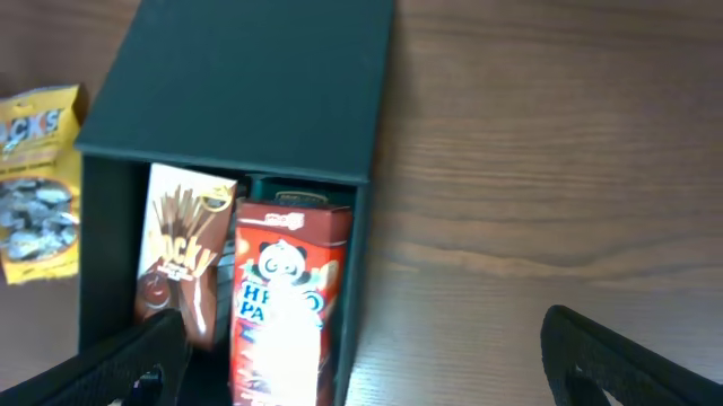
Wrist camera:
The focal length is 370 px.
(1) Would the lid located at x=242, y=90 mostly fit inside a crop of the image's left half?
A) yes B) no
Solution: A
(2) Sweeping your gaze from the left side of the picture, which of the lid or the yellow packet located at x=38, y=120 would you notice later?
A) the yellow packet B) the lid
Solution: B
(3) If you extend the line from the red packet located at x=289, y=237 through the yellow packet located at x=38, y=120 beyond the yellow packet located at x=38, y=120, does it keep heading right or left horizontally?
A) right B) left
Solution: B
(4) Looking from the bottom of the picture upward, is the red packet located at x=289, y=237 seen earlier than the lid?
A) yes B) no
Solution: A
